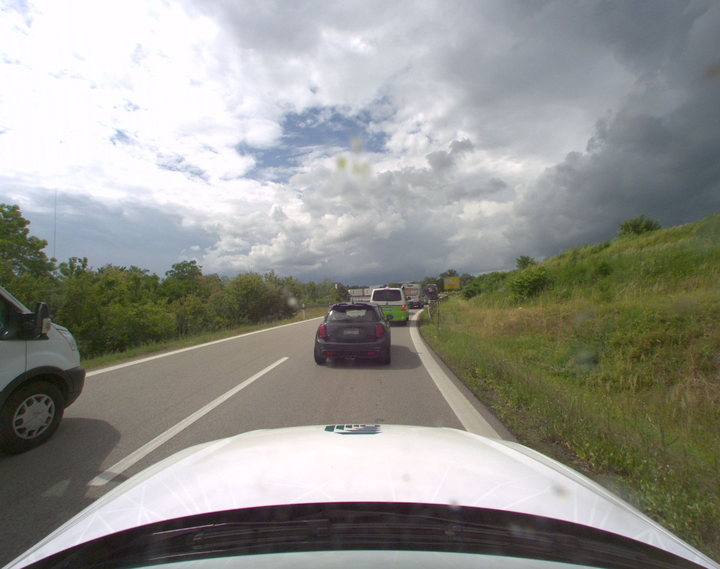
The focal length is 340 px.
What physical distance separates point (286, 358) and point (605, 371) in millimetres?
6906

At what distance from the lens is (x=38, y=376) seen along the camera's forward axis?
351 centimetres

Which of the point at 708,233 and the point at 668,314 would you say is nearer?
the point at 668,314

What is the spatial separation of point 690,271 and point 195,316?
2599 centimetres

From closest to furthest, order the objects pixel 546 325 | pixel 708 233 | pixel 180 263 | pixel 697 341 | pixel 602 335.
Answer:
pixel 697 341 → pixel 602 335 → pixel 546 325 → pixel 708 233 → pixel 180 263

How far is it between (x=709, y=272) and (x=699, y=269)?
27.4 inches

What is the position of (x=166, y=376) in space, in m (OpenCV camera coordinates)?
(-3.98, 1.85, 6.73)

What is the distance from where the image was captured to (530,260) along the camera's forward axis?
7529 cm

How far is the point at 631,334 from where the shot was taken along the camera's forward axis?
7885 millimetres

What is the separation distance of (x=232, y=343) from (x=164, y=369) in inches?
161

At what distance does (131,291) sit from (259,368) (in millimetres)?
17022

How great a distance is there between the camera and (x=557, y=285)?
74.7 feet

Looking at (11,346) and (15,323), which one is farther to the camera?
(11,346)

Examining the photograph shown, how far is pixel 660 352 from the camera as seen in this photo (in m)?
6.96

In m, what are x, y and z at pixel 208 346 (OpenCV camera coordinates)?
(-5.03, 2.00, 10.88)

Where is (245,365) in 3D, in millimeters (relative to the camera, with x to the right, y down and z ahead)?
(-2681, 1834, 7703)

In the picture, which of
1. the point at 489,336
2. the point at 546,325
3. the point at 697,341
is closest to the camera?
the point at 697,341

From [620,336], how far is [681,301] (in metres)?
2.16

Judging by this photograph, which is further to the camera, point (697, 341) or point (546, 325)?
point (546, 325)

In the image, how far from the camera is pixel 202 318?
21.4 meters

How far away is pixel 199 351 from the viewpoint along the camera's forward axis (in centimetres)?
986

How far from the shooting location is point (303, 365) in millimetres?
7551

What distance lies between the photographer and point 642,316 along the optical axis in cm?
840
